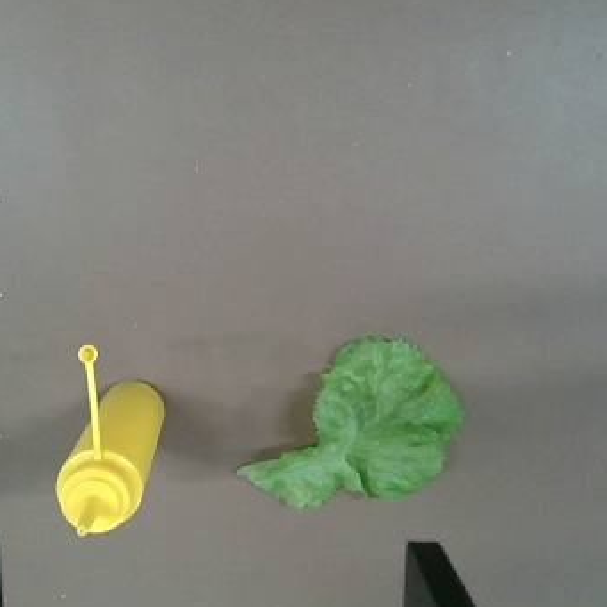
Suppose a bug flipped the camera feed horizontally. Would the yellow squeeze bottle @ (102, 479) then show up to the left or right of the green lettuce leaf?
right
Which side of the yellow squeeze bottle @ (102, 479), left or right in the camera view, faces away from the green lettuce leaf?
left
